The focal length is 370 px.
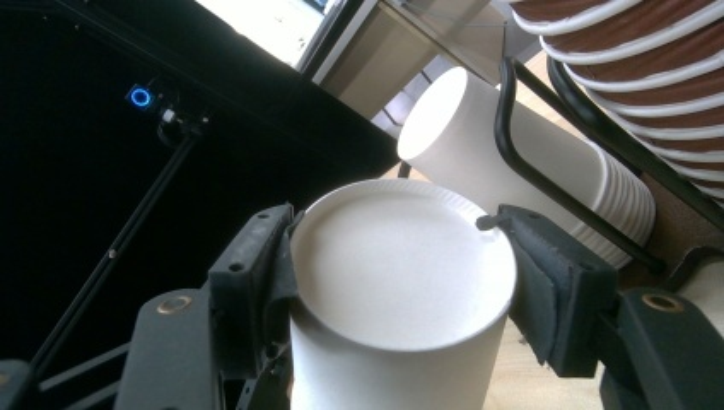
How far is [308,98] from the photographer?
1416 mm

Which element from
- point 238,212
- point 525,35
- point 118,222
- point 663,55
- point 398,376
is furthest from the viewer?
point 525,35

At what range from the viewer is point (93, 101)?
122.9 centimetres

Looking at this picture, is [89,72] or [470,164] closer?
[470,164]

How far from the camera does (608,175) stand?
188 mm

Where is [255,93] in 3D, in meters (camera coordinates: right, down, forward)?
(-0.402, -0.425, 1.401)

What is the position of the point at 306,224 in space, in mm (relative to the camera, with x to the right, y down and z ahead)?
(-14, 5, 96)

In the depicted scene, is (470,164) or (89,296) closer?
(470,164)

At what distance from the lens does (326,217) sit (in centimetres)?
10.1

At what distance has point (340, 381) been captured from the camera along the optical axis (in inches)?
3.07

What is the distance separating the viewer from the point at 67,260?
1.121 meters

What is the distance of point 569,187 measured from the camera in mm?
180

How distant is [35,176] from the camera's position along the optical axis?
1.125 m

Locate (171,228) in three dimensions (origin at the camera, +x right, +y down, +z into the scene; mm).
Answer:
(-649, 76, 1264)

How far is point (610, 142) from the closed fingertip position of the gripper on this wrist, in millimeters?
84

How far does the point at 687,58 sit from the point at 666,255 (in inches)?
5.25

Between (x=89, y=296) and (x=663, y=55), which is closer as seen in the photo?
(x=663, y=55)

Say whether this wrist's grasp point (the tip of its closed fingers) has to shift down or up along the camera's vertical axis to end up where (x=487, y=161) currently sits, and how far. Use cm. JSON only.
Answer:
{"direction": "up", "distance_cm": 2.7}

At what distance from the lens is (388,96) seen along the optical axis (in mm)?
1887

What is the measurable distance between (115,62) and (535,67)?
1404 millimetres

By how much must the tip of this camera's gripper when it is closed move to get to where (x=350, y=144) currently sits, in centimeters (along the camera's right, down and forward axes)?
(-5.3, -25.7, 140.7)

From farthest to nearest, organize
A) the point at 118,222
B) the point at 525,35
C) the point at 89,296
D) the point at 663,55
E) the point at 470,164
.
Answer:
the point at 525,35 > the point at 118,222 > the point at 89,296 > the point at 470,164 > the point at 663,55

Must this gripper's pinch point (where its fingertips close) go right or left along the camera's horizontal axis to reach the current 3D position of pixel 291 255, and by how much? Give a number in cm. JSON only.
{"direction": "left", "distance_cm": 2.5}

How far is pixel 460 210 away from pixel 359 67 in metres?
1.797

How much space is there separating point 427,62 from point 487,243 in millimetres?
1742

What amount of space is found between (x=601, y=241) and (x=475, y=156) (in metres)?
0.086
